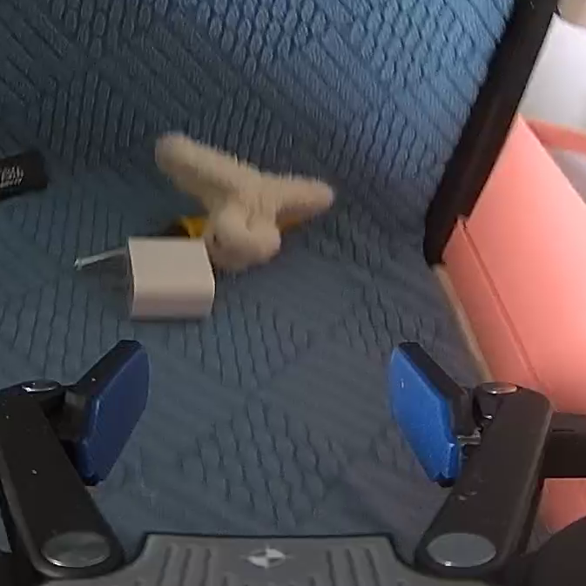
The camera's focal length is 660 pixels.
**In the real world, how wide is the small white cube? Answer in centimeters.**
4.3 cm.

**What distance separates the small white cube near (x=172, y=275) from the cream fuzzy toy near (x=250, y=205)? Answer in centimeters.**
6.2 cm.

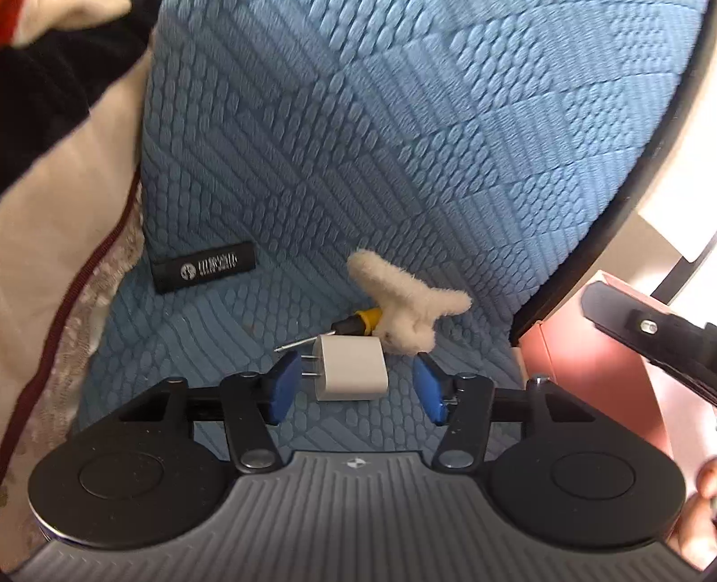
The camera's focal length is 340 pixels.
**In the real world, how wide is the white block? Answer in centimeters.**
4.5 cm.

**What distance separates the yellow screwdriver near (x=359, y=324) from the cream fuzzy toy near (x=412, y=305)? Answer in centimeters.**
4.2 cm.

